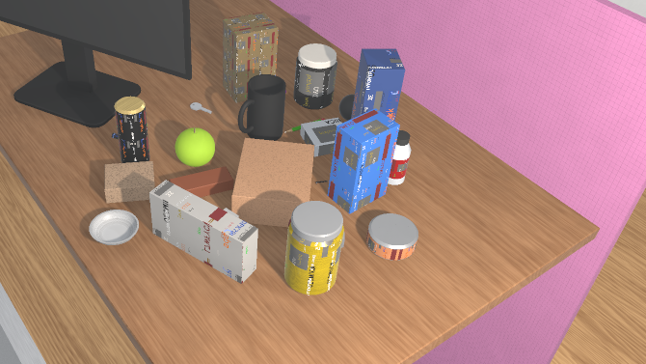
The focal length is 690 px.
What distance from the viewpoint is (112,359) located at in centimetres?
199.2

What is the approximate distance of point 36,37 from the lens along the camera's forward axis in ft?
5.204

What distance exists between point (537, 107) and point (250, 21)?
1.962ft

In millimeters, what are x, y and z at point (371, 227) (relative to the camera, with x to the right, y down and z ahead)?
(82, 77, 1163)

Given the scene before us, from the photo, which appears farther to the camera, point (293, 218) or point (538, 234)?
point (538, 234)

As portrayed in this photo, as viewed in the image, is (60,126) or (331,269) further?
(60,126)

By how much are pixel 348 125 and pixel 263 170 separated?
0.171 metres

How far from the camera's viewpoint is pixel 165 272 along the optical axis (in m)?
1.088

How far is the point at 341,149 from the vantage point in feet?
3.856

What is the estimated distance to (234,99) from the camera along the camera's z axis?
1.459 m

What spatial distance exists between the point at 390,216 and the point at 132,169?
0.466 metres

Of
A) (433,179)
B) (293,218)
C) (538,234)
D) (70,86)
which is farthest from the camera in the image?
(70,86)

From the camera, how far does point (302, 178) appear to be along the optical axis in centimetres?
120.1

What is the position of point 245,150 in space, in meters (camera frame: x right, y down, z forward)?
(-0.141, -0.058, 1.245)

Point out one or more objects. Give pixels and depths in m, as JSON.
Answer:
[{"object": "box", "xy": [362, 159], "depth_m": 1.158}, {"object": "bottle", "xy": [400, 158], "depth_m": 1.265}]

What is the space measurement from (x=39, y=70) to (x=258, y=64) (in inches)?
19.38

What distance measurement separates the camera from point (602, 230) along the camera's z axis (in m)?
1.356

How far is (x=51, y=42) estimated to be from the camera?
1576 mm
